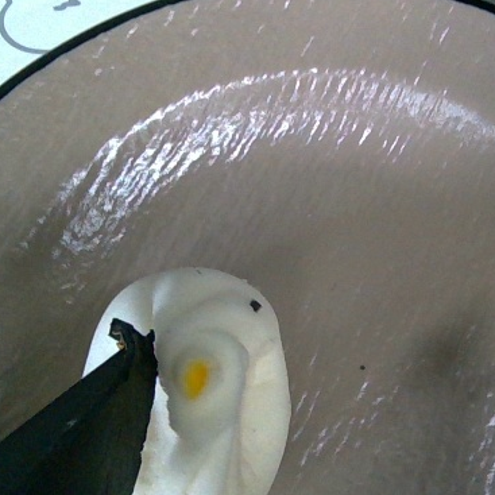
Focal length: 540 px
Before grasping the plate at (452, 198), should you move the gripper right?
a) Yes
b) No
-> a
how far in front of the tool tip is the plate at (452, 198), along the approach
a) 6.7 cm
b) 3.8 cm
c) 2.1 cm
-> a
